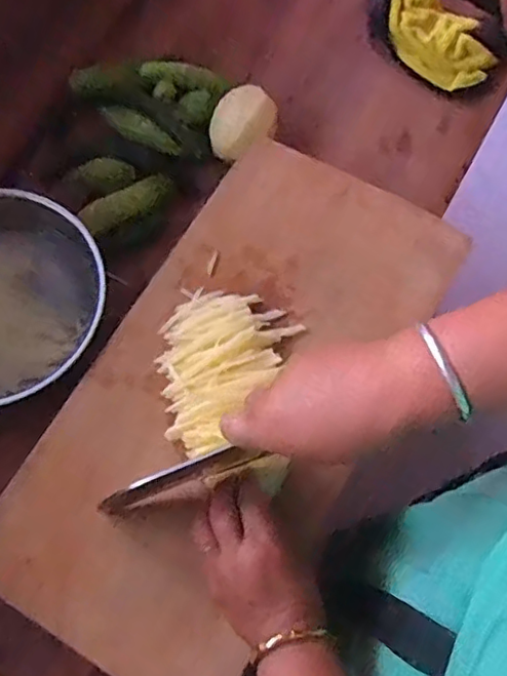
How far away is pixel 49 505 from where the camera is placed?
0.479 metres

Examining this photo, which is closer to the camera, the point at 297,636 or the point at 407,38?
the point at 297,636

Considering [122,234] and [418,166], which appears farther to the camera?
[418,166]

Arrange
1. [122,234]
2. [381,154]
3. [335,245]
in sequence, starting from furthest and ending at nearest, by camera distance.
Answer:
[381,154]
[122,234]
[335,245]

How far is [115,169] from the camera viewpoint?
635 millimetres

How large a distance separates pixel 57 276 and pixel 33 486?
20.7 centimetres

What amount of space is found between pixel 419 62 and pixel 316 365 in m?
0.514

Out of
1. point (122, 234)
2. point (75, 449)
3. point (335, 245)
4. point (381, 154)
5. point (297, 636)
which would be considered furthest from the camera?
point (381, 154)

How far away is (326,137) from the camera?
694 millimetres

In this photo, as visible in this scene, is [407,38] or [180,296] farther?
[407,38]

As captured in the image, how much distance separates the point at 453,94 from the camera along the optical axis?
718mm

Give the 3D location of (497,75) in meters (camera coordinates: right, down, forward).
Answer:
(0.285, -0.304, 0.742)

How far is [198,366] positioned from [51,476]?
0.149m

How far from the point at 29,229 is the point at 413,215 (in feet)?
1.180

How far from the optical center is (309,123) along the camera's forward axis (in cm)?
69.5

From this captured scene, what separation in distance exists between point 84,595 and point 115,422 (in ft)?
0.452

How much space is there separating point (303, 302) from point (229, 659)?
0.297 meters

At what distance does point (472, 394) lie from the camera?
312 mm

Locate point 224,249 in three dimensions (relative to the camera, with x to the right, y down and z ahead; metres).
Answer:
(-0.027, -0.080, 0.573)

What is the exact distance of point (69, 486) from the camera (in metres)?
0.486

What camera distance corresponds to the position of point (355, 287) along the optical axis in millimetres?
552

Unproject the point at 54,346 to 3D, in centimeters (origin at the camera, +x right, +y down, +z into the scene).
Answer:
(-18.6, 0.9, 57.4)

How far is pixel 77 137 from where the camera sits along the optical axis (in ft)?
2.471
